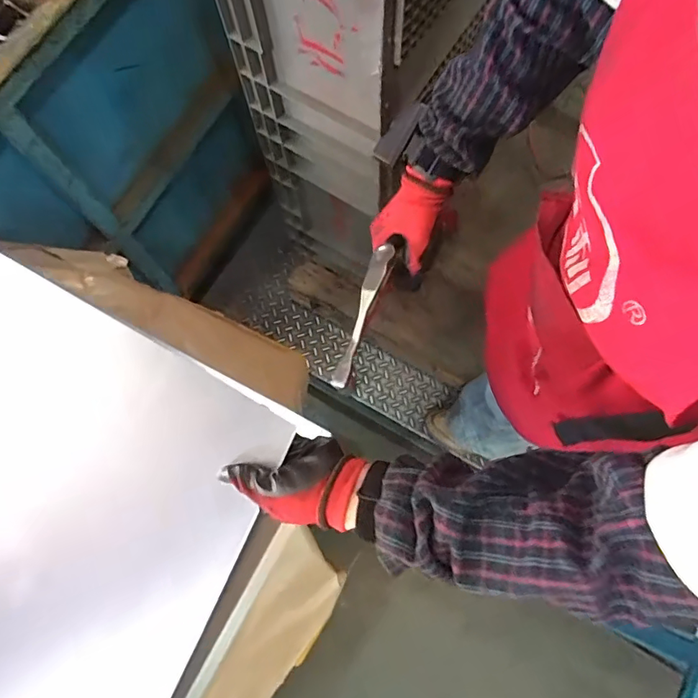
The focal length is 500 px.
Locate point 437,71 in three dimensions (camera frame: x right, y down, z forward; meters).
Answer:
(0.130, -0.408, 0.728)

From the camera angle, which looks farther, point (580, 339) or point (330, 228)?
point (330, 228)

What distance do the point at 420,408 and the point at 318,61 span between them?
848 mm

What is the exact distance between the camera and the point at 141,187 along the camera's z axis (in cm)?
127.4

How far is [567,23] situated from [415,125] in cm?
16.5

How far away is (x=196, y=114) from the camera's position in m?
1.284

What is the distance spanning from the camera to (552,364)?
55.3 cm

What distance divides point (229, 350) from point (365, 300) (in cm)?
49.6

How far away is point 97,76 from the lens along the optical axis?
1004 mm

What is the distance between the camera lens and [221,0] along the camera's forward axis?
0.658m

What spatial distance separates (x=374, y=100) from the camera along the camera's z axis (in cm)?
65.7

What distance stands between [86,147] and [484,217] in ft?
3.380

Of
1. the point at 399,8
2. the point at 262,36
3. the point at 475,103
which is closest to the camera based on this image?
the point at 475,103

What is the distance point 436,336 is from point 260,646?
2.451 feet

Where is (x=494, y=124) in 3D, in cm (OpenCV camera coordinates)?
(13.7, -21.1, 46.5)

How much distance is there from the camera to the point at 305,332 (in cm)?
136.1

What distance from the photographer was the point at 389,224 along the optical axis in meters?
0.527

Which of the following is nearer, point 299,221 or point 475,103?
point 475,103

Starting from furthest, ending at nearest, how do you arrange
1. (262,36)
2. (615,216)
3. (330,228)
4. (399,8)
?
(330,228) → (262,36) → (399,8) → (615,216)

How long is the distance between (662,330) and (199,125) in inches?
52.09

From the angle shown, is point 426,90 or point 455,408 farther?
point 455,408

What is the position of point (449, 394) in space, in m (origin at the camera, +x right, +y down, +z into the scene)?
(0.260, 0.117, 1.286)

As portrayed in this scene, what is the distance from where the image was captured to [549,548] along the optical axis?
0.316 metres
